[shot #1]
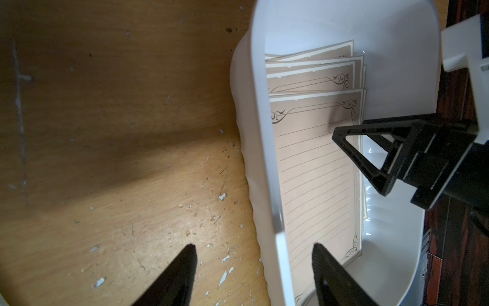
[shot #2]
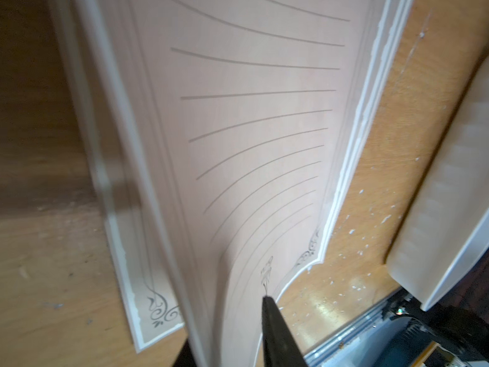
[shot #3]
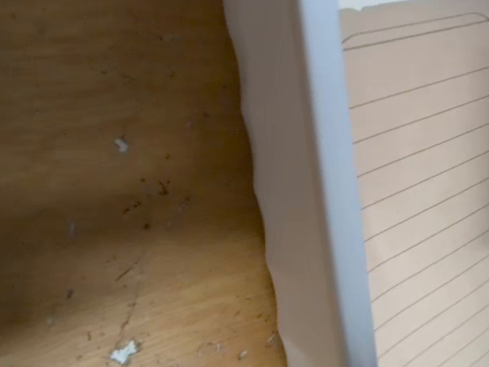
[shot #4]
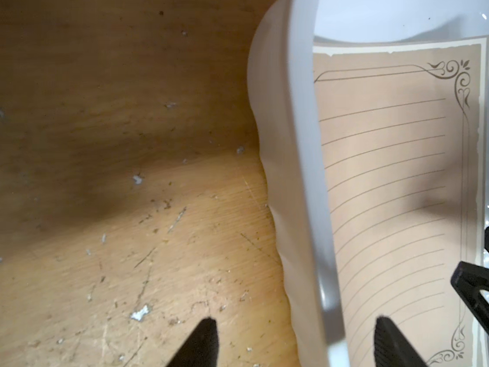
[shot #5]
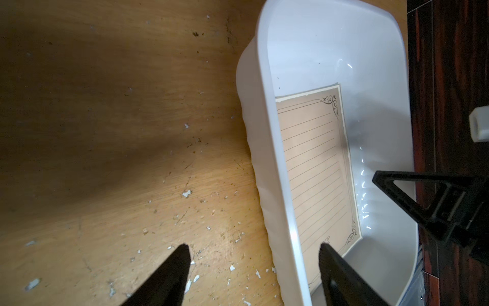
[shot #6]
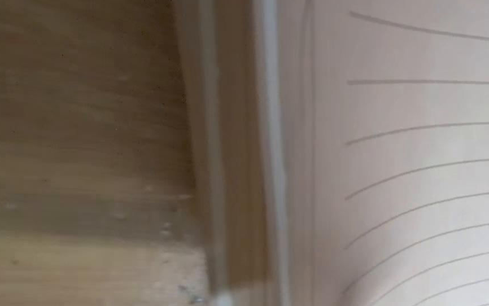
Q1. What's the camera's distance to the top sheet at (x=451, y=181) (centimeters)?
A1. About 11.3 cm

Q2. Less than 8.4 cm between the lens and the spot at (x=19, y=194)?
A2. No

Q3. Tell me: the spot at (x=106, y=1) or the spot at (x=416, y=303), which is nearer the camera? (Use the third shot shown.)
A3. The spot at (x=106, y=1)

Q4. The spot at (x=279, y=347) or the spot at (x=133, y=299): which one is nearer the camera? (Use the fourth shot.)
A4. The spot at (x=133, y=299)

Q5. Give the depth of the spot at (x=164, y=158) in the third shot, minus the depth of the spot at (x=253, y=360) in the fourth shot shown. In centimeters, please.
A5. -3.4 cm

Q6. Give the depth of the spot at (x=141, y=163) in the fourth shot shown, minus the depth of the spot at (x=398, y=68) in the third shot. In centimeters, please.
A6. -3.9 cm

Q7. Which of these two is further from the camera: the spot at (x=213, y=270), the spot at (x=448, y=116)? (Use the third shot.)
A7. The spot at (x=448, y=116)

